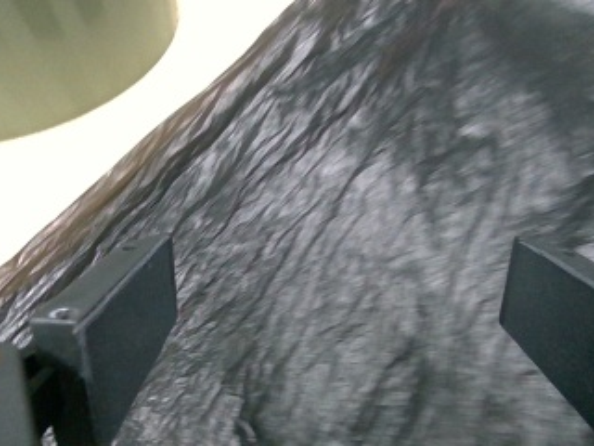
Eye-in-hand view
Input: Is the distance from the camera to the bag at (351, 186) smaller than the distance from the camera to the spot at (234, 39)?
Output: Yes
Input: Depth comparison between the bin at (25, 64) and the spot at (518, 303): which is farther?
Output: bin at (25, 64)
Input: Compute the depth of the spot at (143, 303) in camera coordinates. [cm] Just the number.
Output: 7.8
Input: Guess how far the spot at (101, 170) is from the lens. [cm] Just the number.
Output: 16.0
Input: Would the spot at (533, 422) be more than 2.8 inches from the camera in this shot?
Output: Yes
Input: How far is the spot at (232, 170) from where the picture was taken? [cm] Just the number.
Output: 16.1
